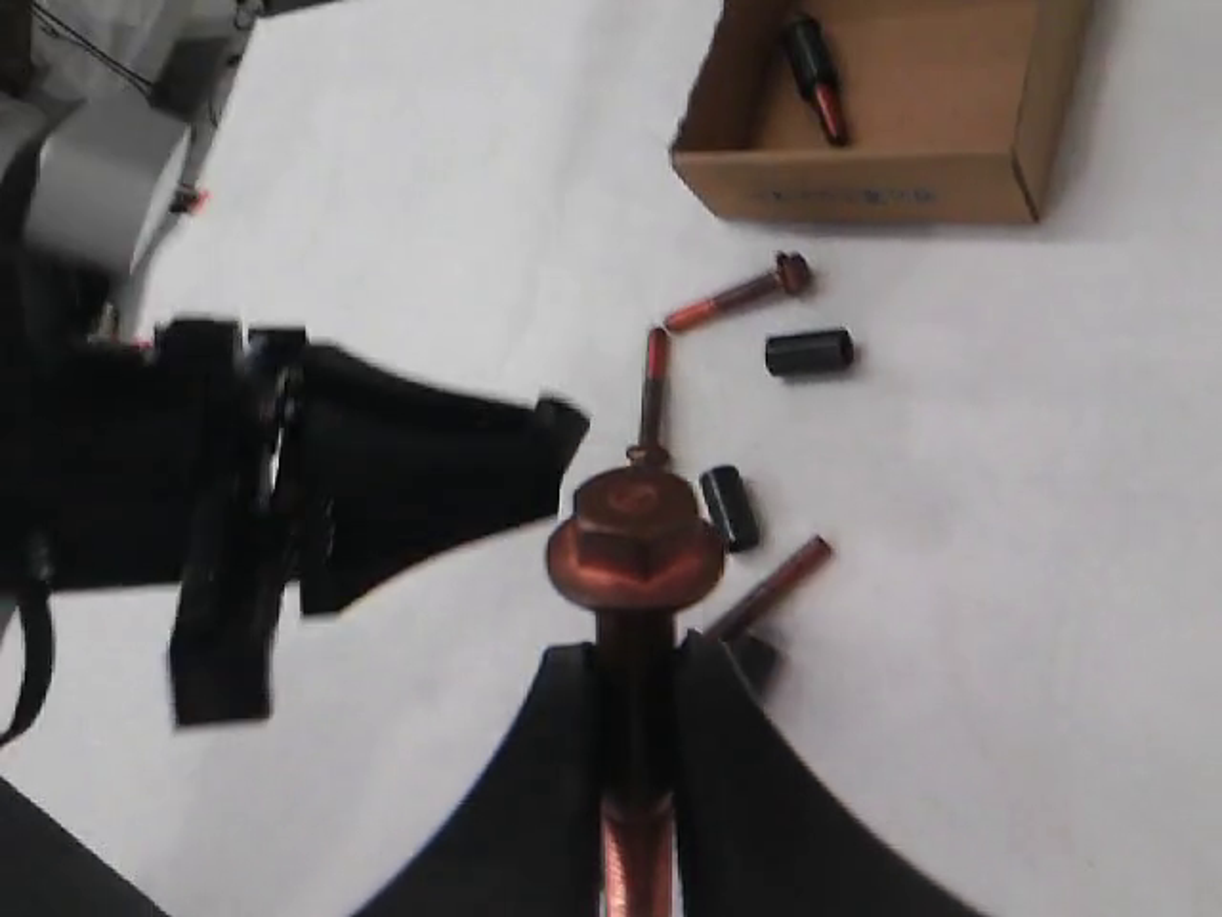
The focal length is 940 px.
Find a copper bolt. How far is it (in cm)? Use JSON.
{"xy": [636, 545], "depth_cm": 9.0}
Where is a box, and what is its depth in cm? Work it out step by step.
Position in the image: (869, 182)
Edge pixels: (686, 113), (1064, 113)
Span in pixels = 1064 - 686 = 378 px
Actual span ≈ 14.8 cm
Depth = focal length × actual span / span in pixels = 940 × 14.8 / 378 = 36.8 cm
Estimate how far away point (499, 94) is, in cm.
54.6
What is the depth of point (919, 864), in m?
0.310
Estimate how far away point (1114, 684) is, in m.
0.296
